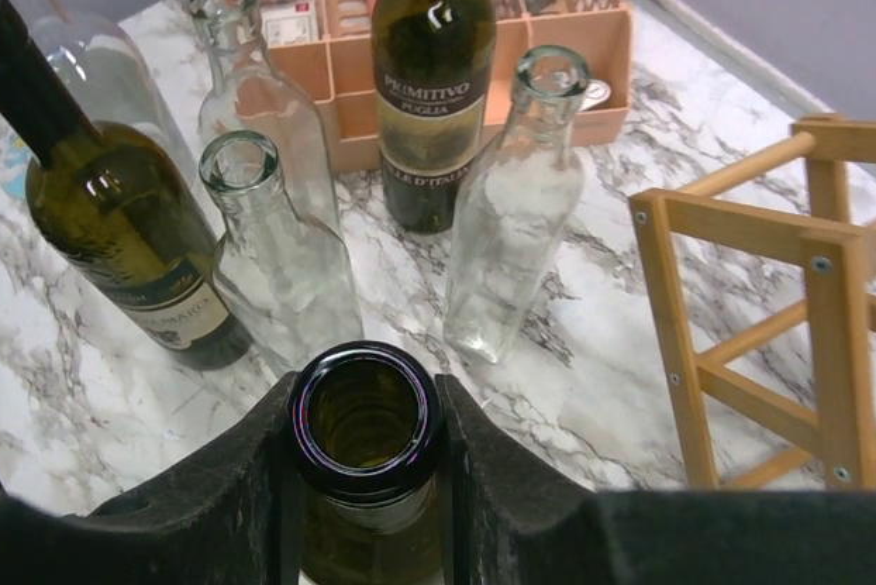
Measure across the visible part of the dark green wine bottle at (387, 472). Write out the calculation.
Actual size ≈ 2.5 cm
Edges: (304, 479), (435, 468)
Size in pixels = √((435 - 304)² + (479 - 468)²) = 131 px
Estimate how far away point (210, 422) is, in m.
0.445
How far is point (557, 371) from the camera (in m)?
0.455
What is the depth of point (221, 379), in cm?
45.8
